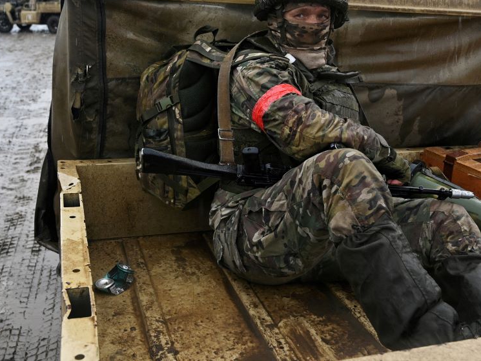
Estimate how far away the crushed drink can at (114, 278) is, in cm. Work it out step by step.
Edge pixels: (100, 292), (130, 266)
True size: about 16.9 cm
Size in pixels = sqrt((130 - 100)^2 + (292 - 266)^2) = 40 px
Focal length: about 610 px
Distance from the camera = focal length * true size / size in pixels = 610 * 16.9 / 40 = 257.7 cm
